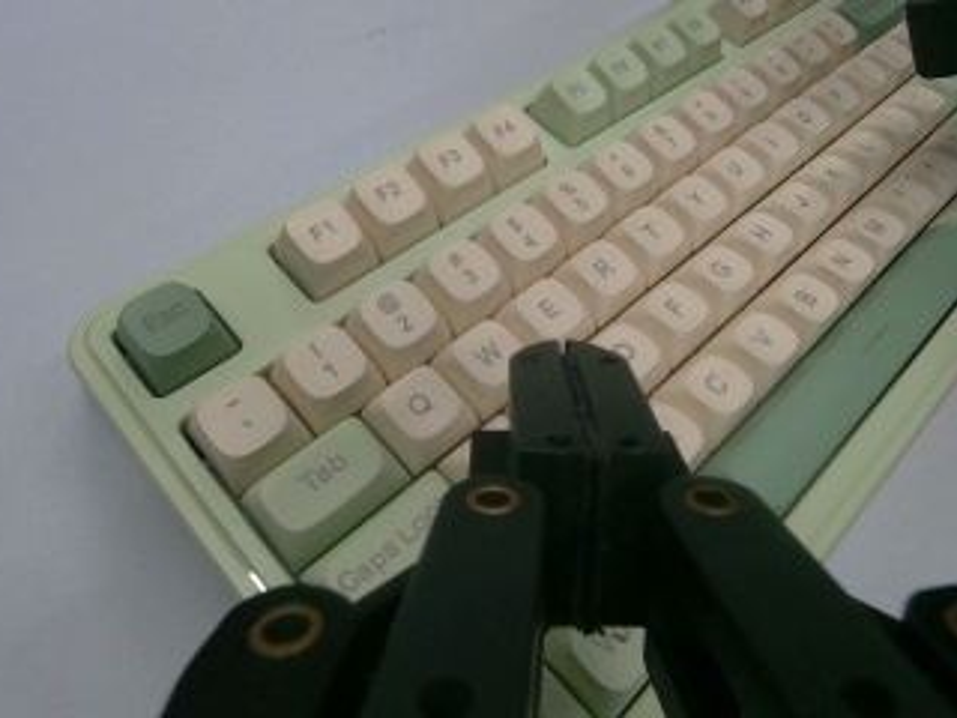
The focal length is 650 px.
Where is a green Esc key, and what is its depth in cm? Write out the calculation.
Location: (174, 336)
Edges: (146, 295), (199, 374)
Size in pixels = sqrt((199 - 146)**2 + (374 - 295)**2) = 95 px
Actual size ~ 1.9 cm
Depth = focal length * actual size / size in pixels = 650 * 1.9 / 95 = 13.0 cm
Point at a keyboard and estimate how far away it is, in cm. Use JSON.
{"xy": [770, 213], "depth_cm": 17.4}
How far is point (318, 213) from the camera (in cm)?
14.5
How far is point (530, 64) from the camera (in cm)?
24.9
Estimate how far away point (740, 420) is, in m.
0.14
